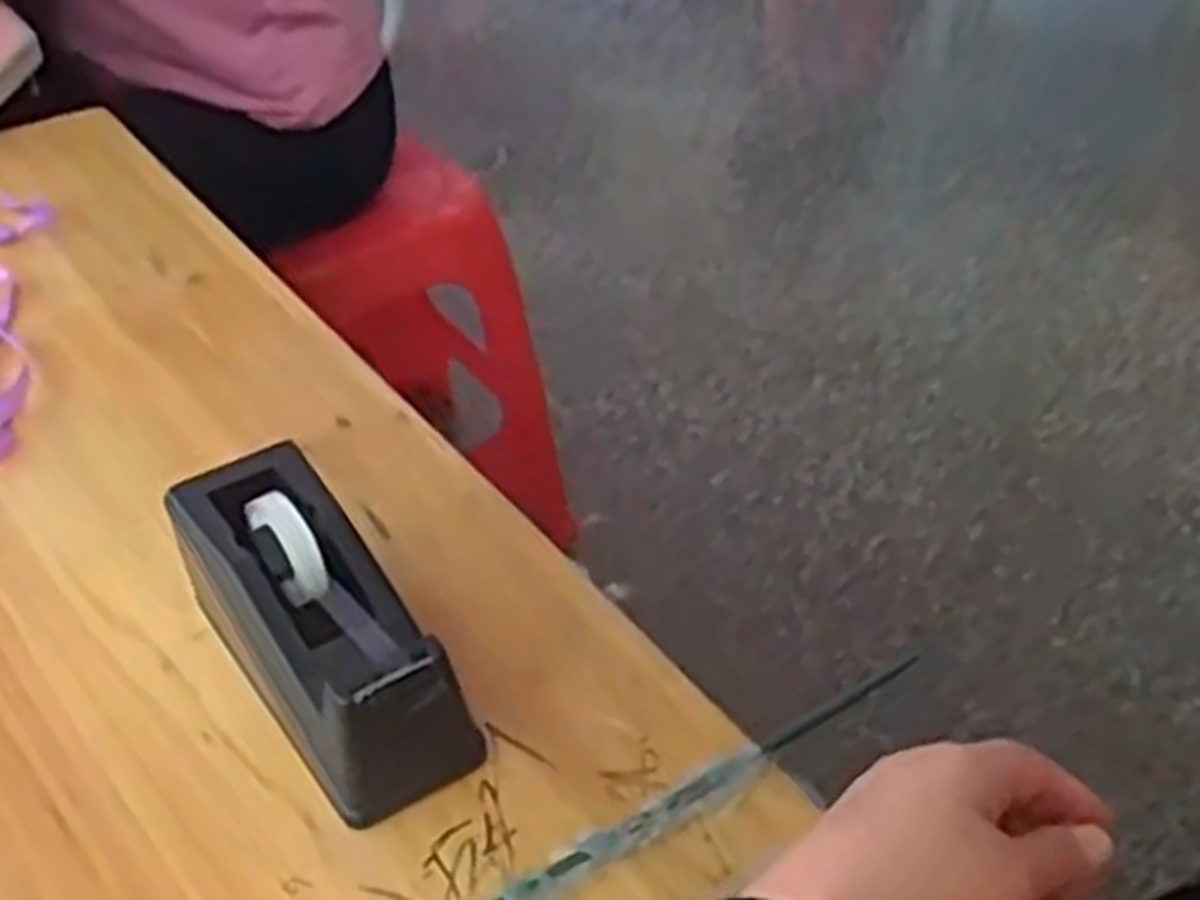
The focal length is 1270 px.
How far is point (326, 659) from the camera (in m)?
0.463
